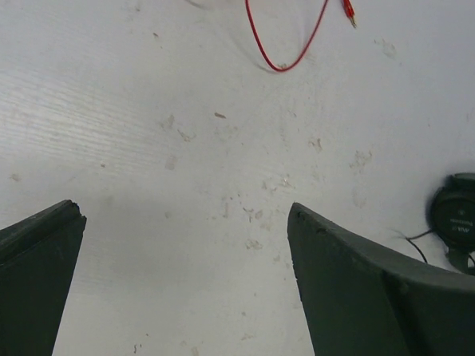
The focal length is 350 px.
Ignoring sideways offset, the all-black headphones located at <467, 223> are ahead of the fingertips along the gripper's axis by 138 millimeters.
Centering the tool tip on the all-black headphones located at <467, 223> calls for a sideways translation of 344 millimeters to the right.
